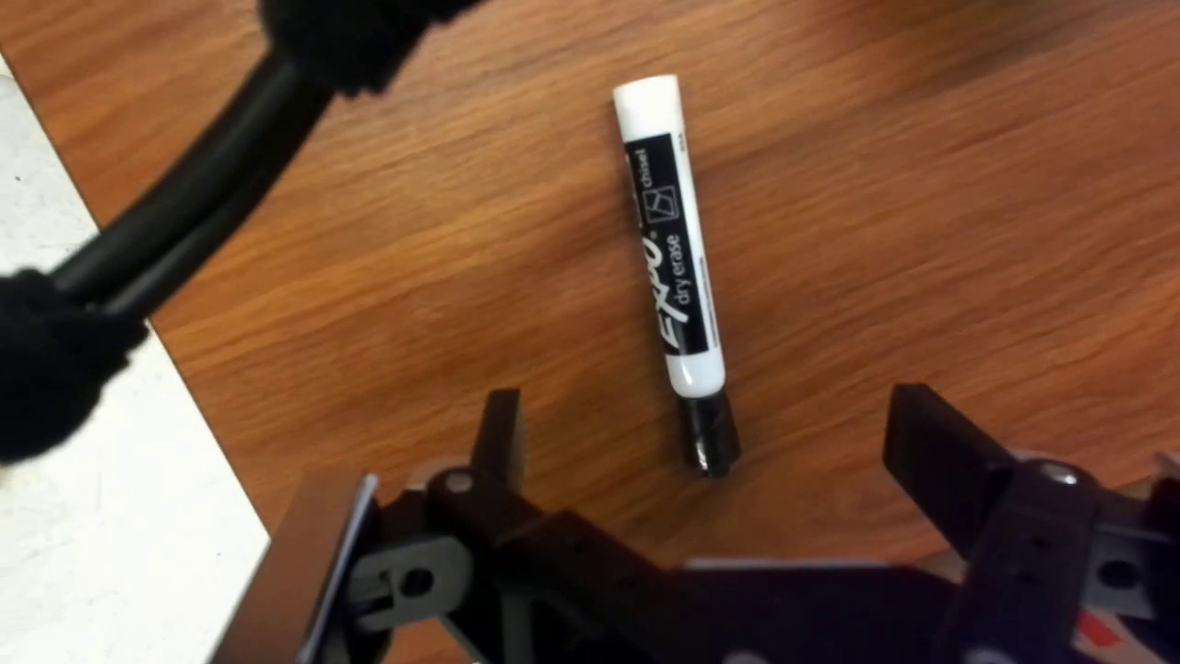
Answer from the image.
[INFO] depth of the marker: 19.2 cm.
[INFO] the marker aperture needed: 1.7 cm.
[INFO] the marker overall length: 11.9 cm.
